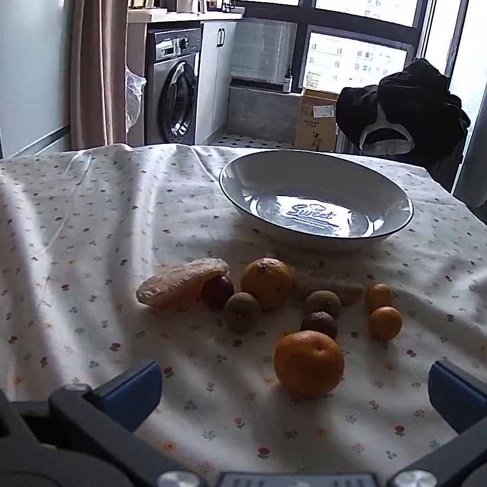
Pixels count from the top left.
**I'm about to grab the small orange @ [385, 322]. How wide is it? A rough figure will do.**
1 inch.

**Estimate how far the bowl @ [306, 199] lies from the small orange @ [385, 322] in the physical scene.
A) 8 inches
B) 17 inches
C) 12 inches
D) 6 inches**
A

